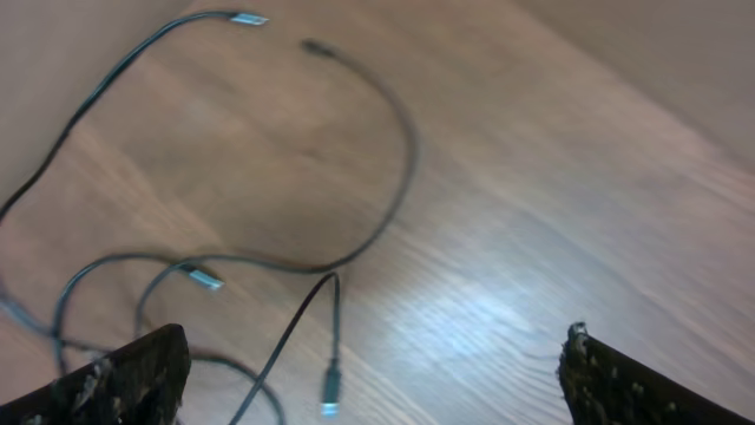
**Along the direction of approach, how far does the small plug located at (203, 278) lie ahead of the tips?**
227 mm

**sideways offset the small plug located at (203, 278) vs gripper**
left: 167 mm

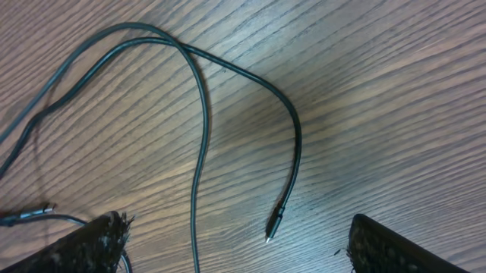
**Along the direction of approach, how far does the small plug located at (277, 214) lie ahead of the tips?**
91 mm

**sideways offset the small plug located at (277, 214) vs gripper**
right: 31 mm

